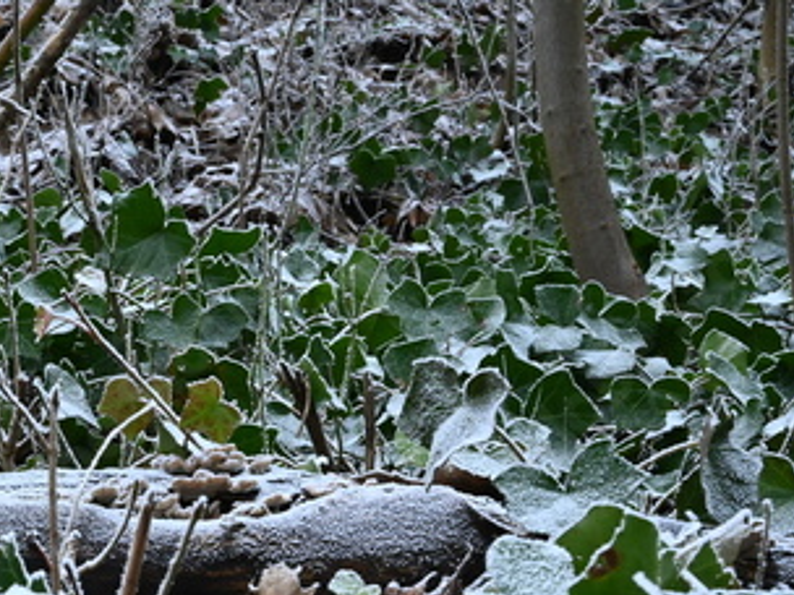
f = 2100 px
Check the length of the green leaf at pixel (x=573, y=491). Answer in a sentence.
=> I'd put the green leaf at pixel (x=573, y=491) at 0.09 meters.
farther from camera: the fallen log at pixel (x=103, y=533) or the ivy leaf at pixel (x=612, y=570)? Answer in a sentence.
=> I'd go with the fallen log.
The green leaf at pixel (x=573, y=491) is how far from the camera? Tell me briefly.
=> Roughly 1.45 meters from the viewpoint.
